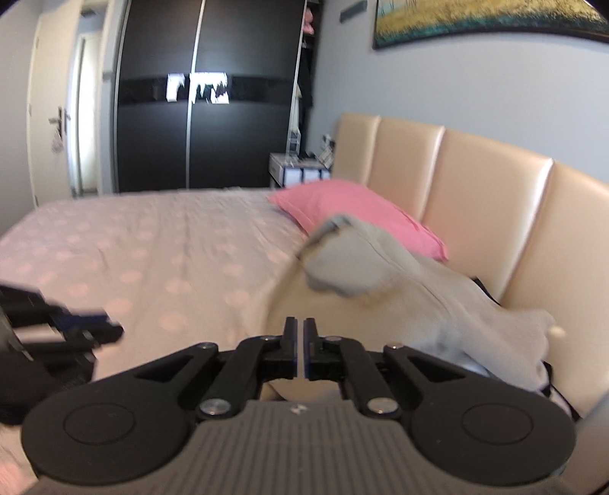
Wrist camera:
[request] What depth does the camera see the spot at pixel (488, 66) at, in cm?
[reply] 69.8 cm.
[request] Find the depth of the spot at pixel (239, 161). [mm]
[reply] 2460 mm.
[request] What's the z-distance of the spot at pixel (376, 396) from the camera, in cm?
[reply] 6.1 cm.
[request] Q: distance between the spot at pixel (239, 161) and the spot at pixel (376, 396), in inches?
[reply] 103.3 in.
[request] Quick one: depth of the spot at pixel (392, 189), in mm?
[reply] 1242 mm.
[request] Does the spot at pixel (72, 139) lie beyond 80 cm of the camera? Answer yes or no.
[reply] Yes.
